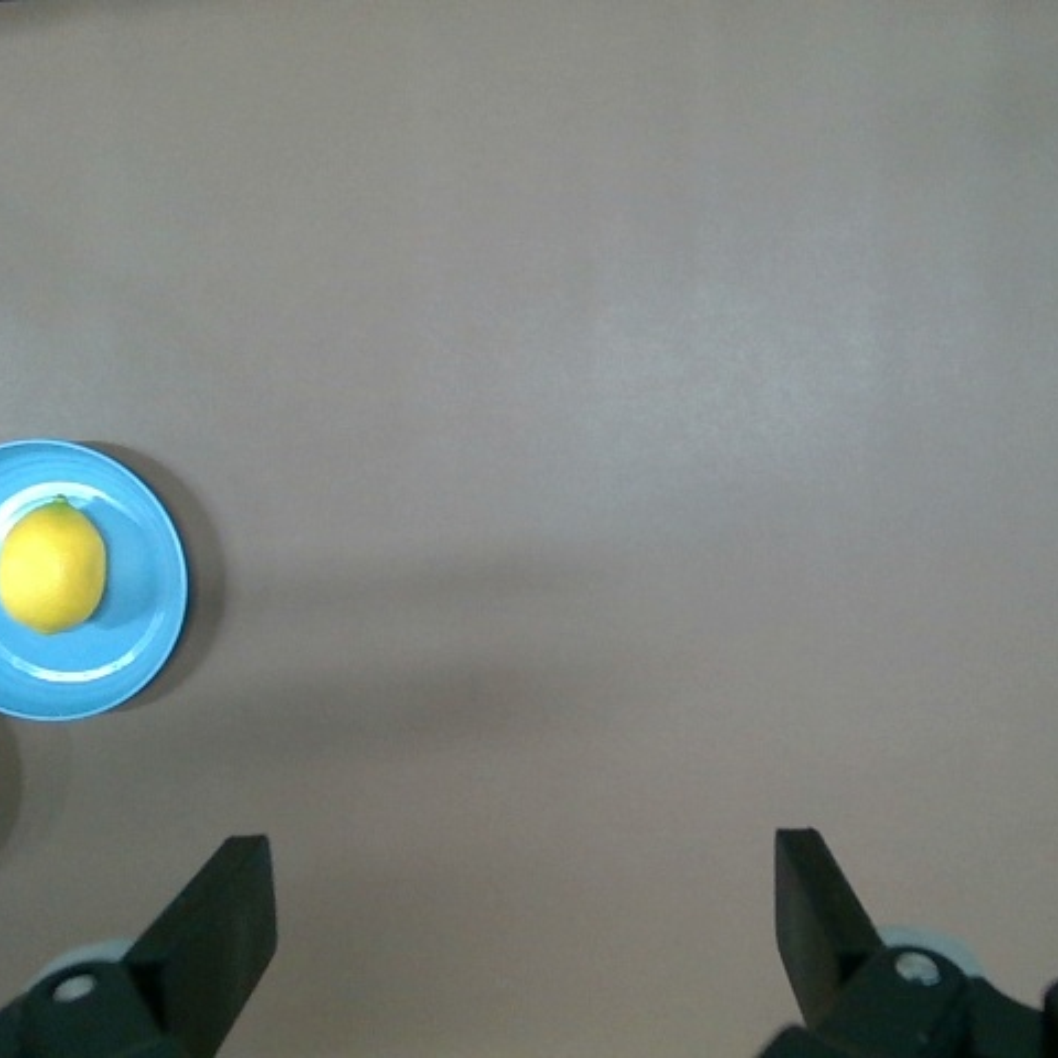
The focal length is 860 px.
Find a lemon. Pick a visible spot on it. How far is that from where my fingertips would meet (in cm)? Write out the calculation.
Where the fingertips would meet: pixel (526, 843), depth: about 16.4 cm
Lemon: pixel (49, 567), depth: about 55.0 cm
Ahead = object depth - fingertip depth = 55.0 - 16.4 = 38.6 cm
Right of the fingertips: about -33.6 cm
Down from the fingertips: about -3.7 cm
Distance = sqrt(ahead^2 + right^2 + down^2) = sqrt(38.6^2 + (-33.6)^2 + (-3.7)^2) = 51.3 cm
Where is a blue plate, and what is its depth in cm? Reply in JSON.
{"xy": [137, 622], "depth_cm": 60.5}
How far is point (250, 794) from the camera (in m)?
0.623
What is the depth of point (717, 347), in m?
0.598
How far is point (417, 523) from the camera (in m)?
0.608
